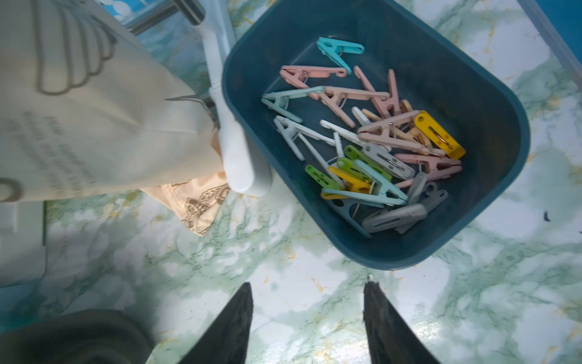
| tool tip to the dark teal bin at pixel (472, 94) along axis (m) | 0.11 |
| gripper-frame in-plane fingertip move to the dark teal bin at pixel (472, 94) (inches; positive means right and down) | (+5, -3) |
